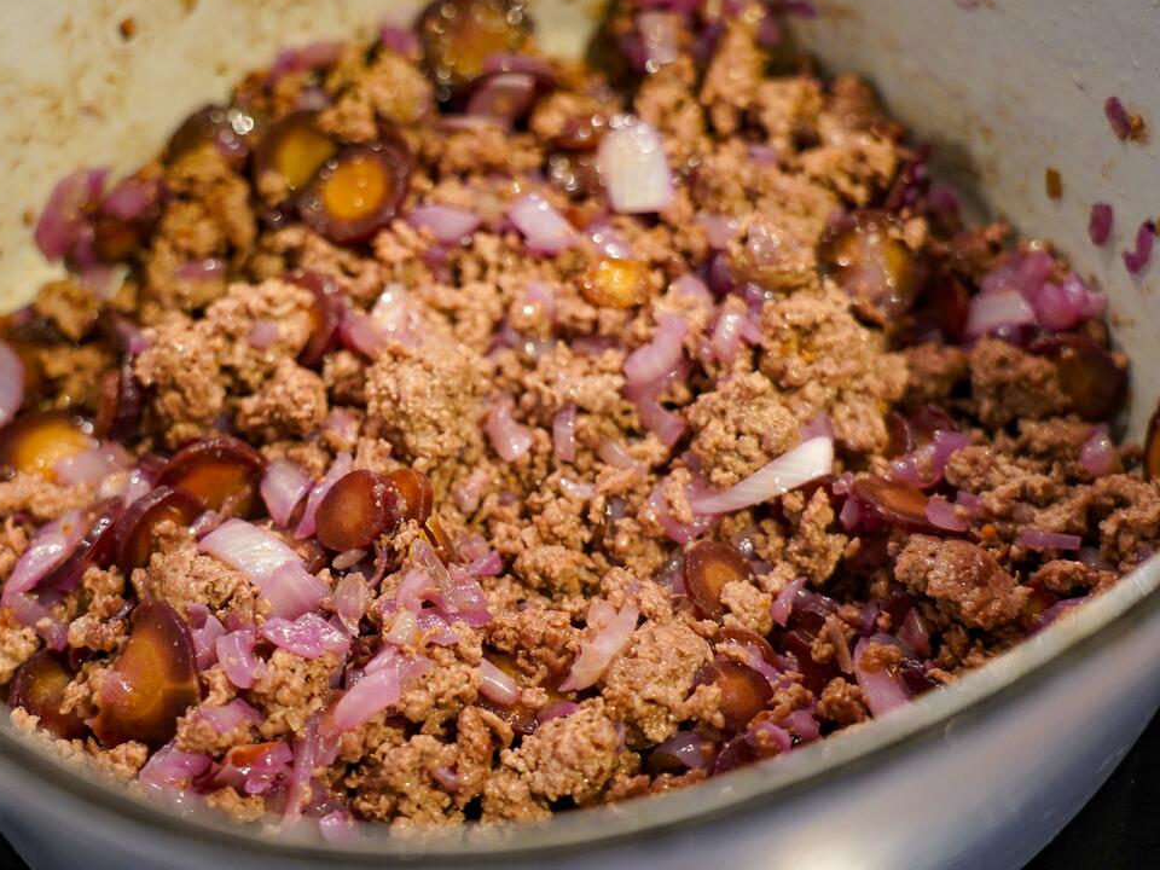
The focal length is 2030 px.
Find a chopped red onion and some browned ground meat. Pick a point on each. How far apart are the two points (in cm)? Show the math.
Chopped red onion: at (770, 479), depth ≈ 34.9 cm
Browned ground meat: at (510, 444), depth ≈ 36.3 cm
Offset in the image plane ≈ 4.4 cm
Depth offset = 36.3 - 34.9 = 1.4 cm
Distance = √(offset in the image plane² + depth offset²) = √(4.4² + 1.4²) = 4.6 cm
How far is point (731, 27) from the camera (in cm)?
41.1
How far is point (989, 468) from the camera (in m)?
0.351
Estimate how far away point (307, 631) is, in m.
0.330
